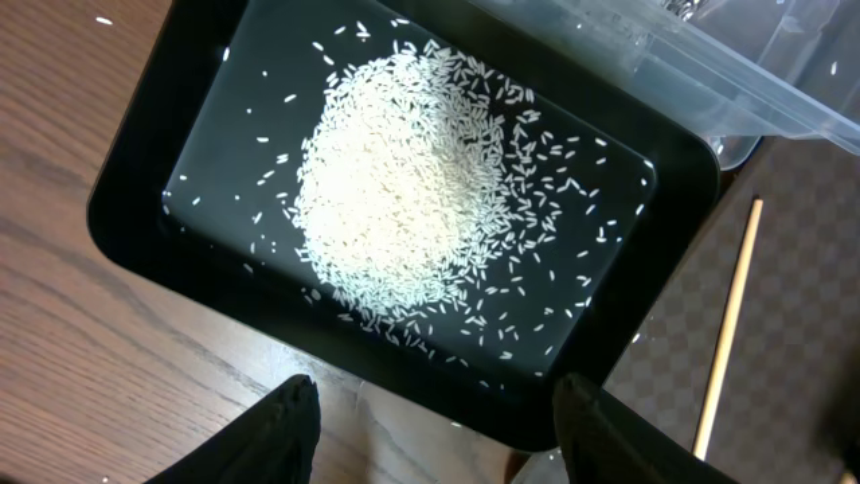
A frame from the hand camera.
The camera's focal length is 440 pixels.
tool tip to the black tray at (x=178, y=256), distance please
In millimetres, please. Answer: 206
Which way is the chopstick at (x=742, y=269) from the gripper, left or right? Answer: right
How far forward must the end effector still travel before its fingertips draw level with the chopstick at (x=742, y=269)? In millimetres, please. Answer: 165
